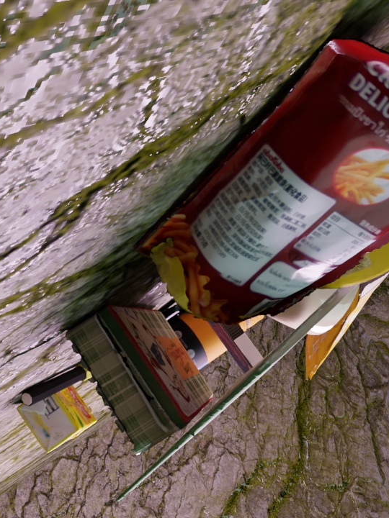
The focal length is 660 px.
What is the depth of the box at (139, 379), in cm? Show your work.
Edges: (104, 308), (178, 430)
Actual size ≈ 12.8 cm
Size in pixels = √((178 - 104)² + (430 - 308)²) = 143 px
Depth = focal length × actual size / size in pixels = 660 × 12.8 / 143 = 59.1 cm
